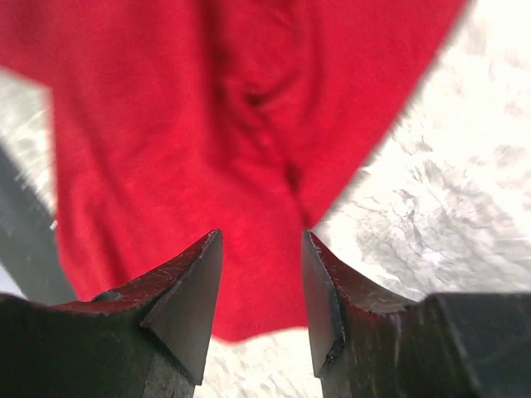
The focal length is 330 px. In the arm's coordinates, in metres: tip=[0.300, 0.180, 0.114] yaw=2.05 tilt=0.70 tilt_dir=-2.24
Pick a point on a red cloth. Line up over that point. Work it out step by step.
Red cloth: pixel (207, 115)
Where the gripper would land: (303, 197)
Gap right in the image ~ -0.072 m
Gap up in the image ~ 0.053 m
Image right, in the arm's axes = (cos(yaw), sin(yaw)) = (cos(2.05), sin(2.05)) = (-0.461, 0.887)
Image up, in the arm's axes = (-sin(yaw), cos(yaw)) = (-0.887, -0.461)
Move = gap right * image right + gap up * image up = -0.072 * (-0.461, 0.887) + 0.053 * (-0.887, -0.461) = (-0.014, -0.088) m
New position = tip + move = (0.300, 0.180) + (-0.014, -0.088) = (0.286, 0.092) m
Distance to move = sqrt((-0.014)**2 + (-0.088)**2) = 0.089 m
Lined up before the move (within 0.02 m)? 0.089 >= 0.02, so no
